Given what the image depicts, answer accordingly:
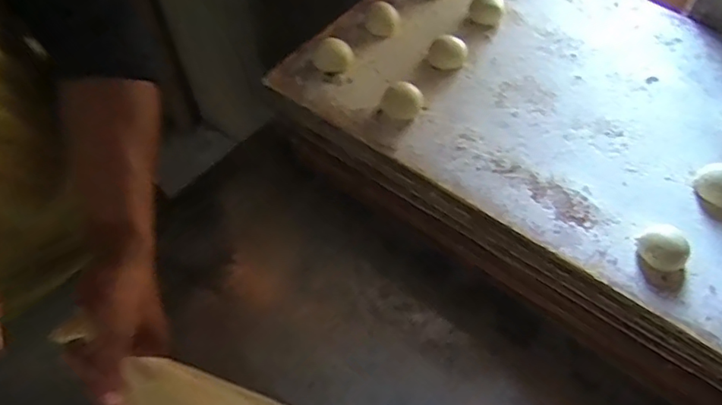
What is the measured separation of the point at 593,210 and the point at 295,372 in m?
0.330

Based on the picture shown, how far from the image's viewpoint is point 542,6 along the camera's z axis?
70.3cm

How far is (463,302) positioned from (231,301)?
24.4cm

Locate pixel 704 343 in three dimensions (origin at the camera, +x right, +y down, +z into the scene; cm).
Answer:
(29.5, 12.1, 42.7)

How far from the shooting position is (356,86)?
613mm

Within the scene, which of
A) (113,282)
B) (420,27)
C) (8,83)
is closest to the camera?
(113,282)

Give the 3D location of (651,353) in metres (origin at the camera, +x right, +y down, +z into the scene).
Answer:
(0.276, 0.143, 0.476)

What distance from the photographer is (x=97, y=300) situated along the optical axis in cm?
45.7

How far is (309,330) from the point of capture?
1.771ft

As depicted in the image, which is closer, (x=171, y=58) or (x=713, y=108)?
(x=713, y=108)

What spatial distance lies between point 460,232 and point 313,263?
6.54 inches

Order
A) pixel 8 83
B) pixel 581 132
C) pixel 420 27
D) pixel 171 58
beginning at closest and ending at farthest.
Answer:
pixel 8 83 < pixel 581 132 < pixel 420 27 < pixel 171 58

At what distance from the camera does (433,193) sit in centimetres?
54.6

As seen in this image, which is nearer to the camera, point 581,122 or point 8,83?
point 8,83

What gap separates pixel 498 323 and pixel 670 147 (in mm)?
268

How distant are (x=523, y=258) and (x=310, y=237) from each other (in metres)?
0.242

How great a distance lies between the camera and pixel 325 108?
1.940ft

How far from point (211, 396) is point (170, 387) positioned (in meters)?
0.036

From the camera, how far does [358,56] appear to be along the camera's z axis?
24.82 inches

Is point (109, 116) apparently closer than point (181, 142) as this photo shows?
Yes

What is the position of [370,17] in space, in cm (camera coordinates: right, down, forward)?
(1.4, -22.8, 66.4)

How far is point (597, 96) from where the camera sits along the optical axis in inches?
23.45

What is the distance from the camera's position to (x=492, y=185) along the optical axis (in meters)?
0.521
